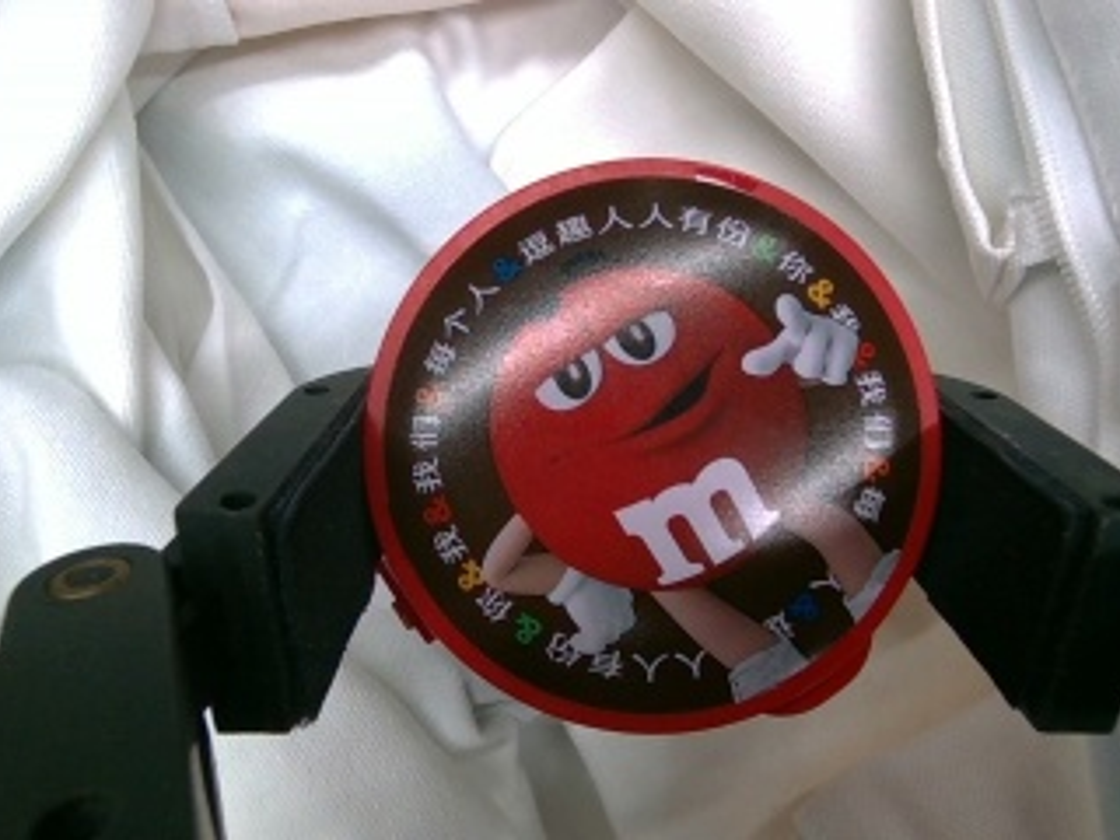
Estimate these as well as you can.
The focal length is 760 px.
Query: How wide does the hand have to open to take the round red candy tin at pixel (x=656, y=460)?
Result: Around 59 mm.
